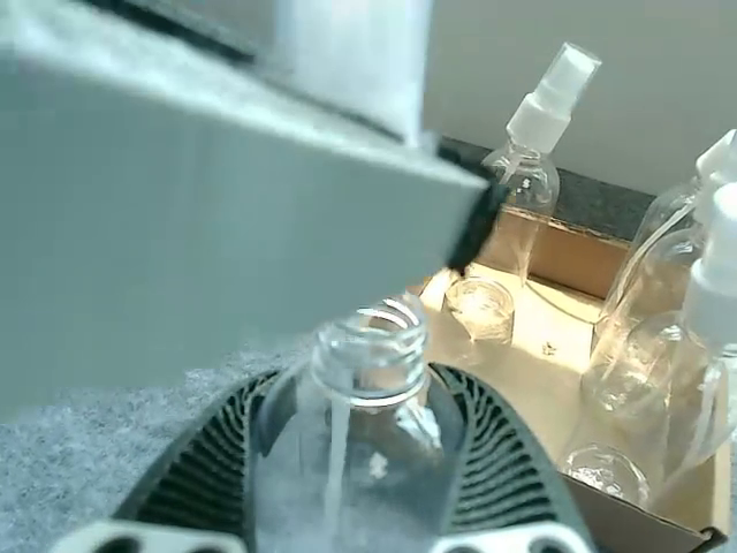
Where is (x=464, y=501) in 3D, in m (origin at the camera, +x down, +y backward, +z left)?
(0.036, -0.083, -0.013)

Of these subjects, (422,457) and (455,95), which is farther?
(455,95)

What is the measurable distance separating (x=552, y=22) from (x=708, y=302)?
29.7 cm

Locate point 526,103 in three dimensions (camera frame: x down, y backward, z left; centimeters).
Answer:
(-7.4, -22.1, -6.2)

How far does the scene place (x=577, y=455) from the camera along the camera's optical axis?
23.1cm

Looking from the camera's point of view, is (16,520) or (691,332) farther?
(16,520)

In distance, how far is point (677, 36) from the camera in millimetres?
339

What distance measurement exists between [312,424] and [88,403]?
0.601ft

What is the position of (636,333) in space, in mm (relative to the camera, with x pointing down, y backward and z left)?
(27, -247, -121)

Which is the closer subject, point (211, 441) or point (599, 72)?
point (211, 441)

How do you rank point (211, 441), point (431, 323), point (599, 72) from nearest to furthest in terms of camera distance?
point (211, 441), point (431, 323), point (599, 72)

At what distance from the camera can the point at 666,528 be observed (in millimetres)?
175

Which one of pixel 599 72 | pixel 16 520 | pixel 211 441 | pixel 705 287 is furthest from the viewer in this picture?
pixel 599 72

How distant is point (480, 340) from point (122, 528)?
0.745 feet

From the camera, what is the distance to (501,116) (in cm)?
42.4

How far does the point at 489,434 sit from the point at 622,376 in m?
0.20

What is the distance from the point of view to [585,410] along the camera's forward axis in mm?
250

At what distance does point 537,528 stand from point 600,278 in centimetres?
25.4

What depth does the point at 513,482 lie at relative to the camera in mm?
84

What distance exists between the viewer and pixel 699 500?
185mm

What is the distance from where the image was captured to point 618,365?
0.26 metres

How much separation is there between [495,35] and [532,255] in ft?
0.61

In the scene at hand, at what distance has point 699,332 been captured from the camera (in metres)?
0.15
